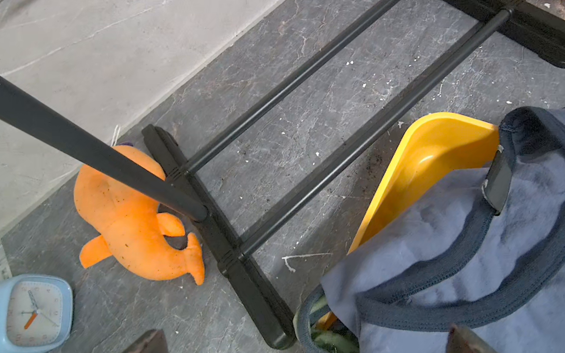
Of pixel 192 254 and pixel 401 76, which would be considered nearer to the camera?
pixel 192 254

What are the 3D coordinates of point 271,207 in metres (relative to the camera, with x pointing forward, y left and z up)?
(0.437, 0.014, -0.043)

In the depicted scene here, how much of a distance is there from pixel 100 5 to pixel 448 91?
53.0 centimetres

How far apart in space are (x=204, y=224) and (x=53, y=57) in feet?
1.051

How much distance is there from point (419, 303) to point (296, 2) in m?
0.557

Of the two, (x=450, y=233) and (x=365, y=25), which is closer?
(x=450, y=233)

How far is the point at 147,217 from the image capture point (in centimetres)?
42.8

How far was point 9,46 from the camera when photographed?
0.424 metres

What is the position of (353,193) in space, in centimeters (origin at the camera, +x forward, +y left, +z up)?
(41.5, -10.3, -2.3)

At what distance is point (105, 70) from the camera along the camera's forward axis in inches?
20.10

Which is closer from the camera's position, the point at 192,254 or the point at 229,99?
the point at 192,254

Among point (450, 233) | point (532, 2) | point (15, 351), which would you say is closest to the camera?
point (450, 233)

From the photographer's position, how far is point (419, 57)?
474mm

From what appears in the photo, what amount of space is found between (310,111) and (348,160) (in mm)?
122

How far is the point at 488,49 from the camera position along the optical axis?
1.479 feet

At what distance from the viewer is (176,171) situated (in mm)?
457

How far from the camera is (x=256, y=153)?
479 mm

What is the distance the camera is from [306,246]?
1.321ft

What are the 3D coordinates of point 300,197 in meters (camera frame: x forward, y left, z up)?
(0.395, -0.026, -0.027)

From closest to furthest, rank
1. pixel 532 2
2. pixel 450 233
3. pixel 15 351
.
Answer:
pixel 450 233, pixel 15 351, pixel 532 2

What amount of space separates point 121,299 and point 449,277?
0.431m

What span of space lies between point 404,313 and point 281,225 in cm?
20.7

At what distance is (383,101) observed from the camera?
0.460m
